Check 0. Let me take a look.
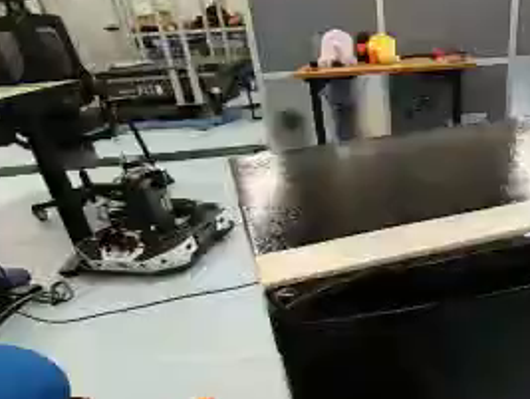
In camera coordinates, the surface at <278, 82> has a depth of 3.50 m.
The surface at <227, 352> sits 1.63 m from the camera.
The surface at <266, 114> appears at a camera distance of 3.66 m.
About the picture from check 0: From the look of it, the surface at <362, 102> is 3.44 m from the camera.
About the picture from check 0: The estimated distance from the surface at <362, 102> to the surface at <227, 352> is 2.31 m.
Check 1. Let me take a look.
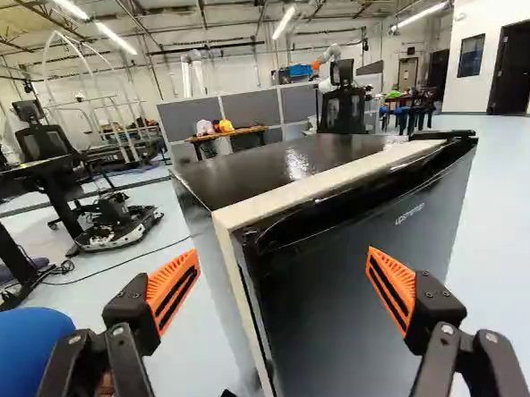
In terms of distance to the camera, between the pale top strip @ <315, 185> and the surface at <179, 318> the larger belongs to the surface at <179, 318>.
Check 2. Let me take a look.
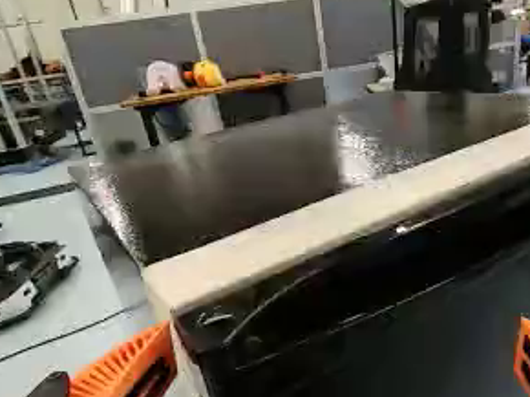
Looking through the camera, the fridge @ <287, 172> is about 0.32 m away.
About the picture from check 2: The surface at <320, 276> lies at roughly 0.18 m from the camera.
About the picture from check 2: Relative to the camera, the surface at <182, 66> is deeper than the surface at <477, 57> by 1.21 m.
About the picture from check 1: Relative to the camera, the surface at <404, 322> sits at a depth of 0.12 m.
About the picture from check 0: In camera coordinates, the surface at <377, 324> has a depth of 0.30 m.
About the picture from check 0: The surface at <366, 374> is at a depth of 0.31 m.
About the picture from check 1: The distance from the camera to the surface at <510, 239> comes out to 1.15 m.
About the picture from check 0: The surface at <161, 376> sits 1.58 m from the camera.
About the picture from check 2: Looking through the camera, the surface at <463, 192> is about 0.23 m away.
